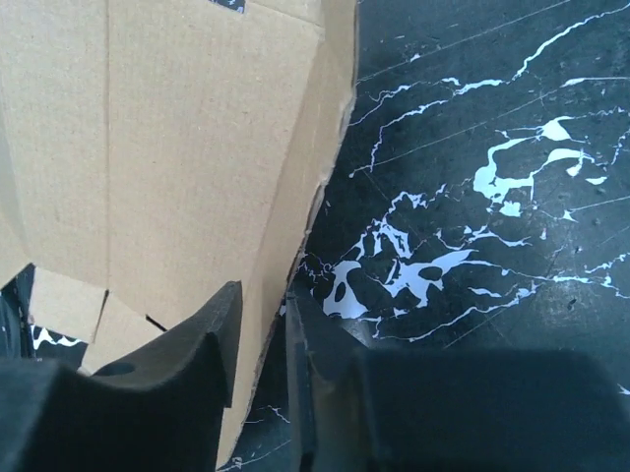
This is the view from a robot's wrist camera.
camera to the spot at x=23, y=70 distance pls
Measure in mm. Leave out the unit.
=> 182
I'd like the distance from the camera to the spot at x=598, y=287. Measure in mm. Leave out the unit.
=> 168
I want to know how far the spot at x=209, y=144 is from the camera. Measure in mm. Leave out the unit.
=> 179
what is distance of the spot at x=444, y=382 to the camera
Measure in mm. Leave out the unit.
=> 33
